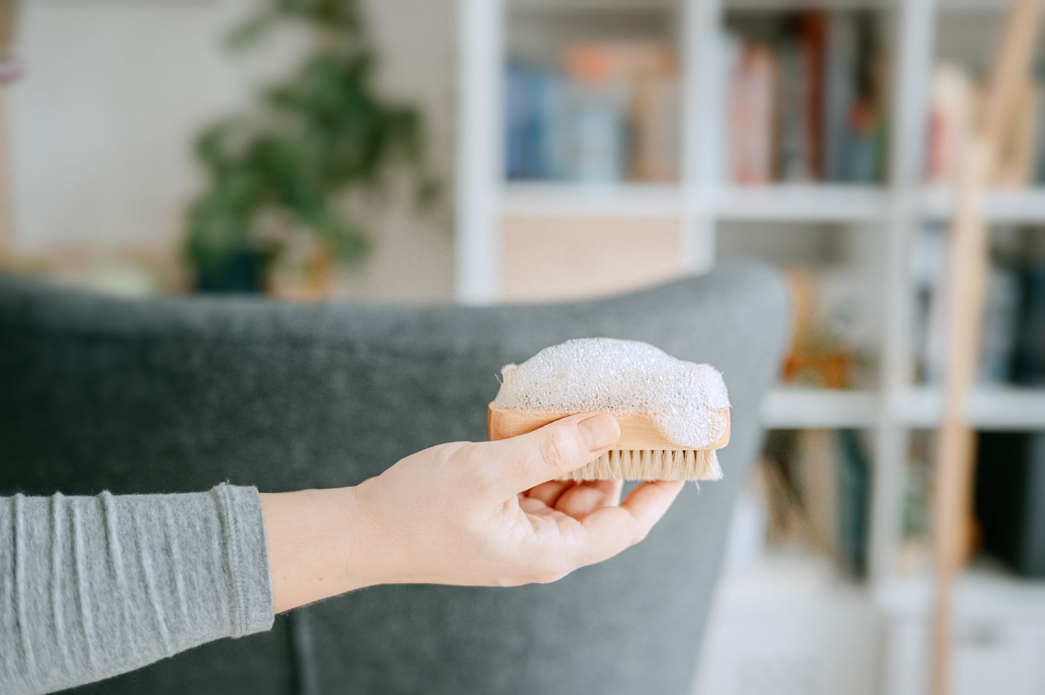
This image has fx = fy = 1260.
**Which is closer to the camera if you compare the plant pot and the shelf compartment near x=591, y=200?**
the shelf compartment

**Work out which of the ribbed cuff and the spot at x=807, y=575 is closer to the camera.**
the ribbed cuff

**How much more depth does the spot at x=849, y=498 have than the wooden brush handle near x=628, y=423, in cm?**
167cm

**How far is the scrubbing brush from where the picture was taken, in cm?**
49cm

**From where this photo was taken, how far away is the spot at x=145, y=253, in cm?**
287cm

